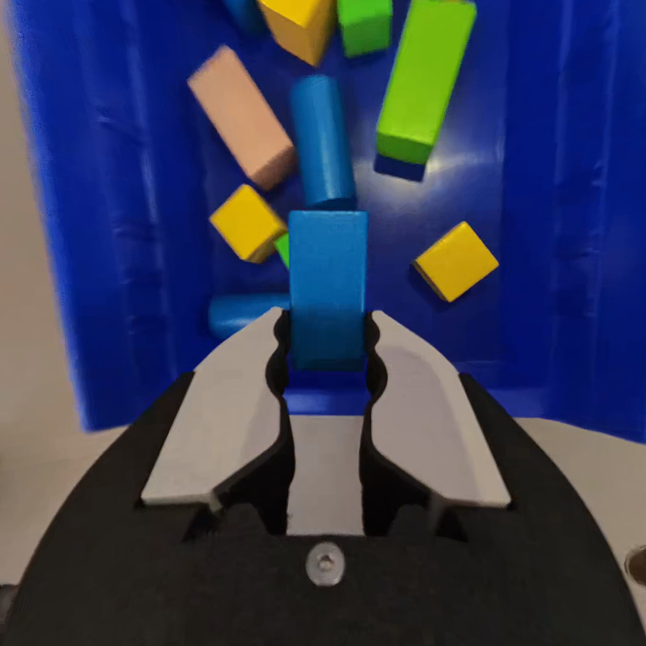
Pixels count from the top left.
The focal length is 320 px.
Give the depth of the spot at column 593, row 152 relative to the camera.
approx. 12.0cm
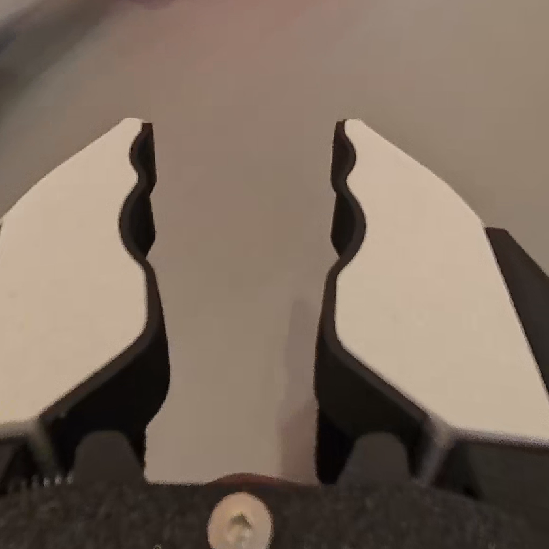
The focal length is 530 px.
Give the depth of the spot at column 367, row 148 relative to the camera.
approx. 11.1cm
